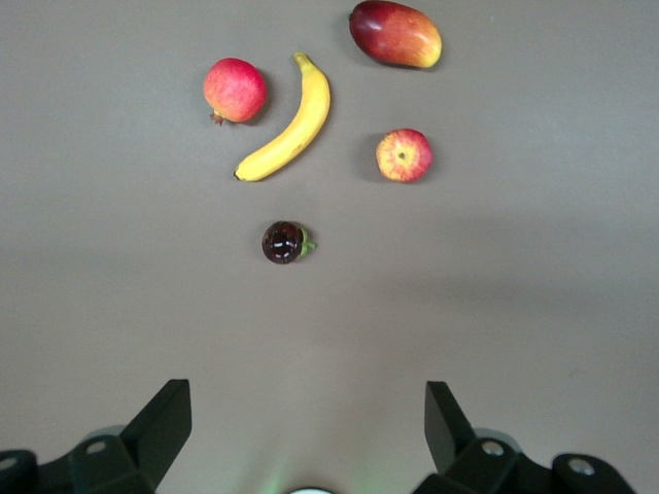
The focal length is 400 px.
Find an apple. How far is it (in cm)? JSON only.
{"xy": [404, 155], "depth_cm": 50.4}
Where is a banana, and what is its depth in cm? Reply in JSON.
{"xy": [293, 126], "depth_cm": 53.4}
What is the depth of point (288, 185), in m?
0.588
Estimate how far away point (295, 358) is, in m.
0.646
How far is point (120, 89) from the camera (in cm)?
57.7
